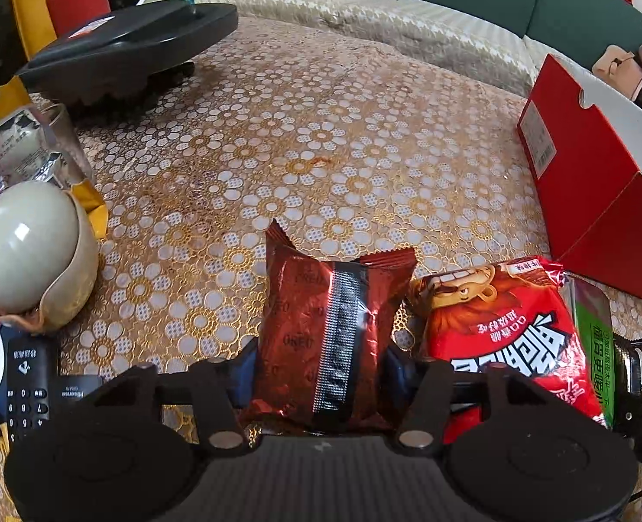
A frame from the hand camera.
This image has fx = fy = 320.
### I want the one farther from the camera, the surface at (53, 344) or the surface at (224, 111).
surface at (224, 111)

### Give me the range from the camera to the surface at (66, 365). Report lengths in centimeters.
14.8

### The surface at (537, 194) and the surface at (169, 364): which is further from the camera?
surface at (537, 194)

